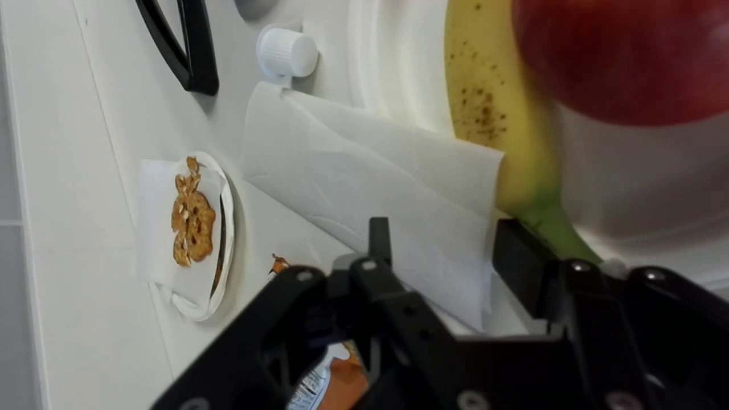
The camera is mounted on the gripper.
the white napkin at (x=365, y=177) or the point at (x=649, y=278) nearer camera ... point at (x=649, y=278)
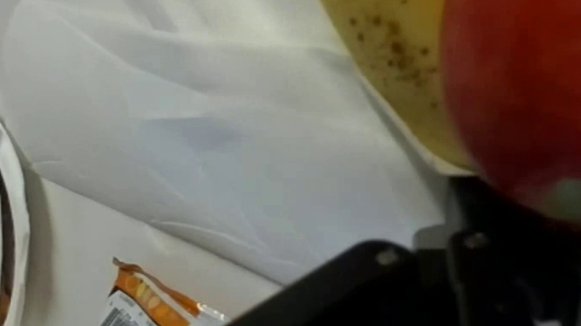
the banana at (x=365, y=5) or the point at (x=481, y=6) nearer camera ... point at (x=481, y=6)
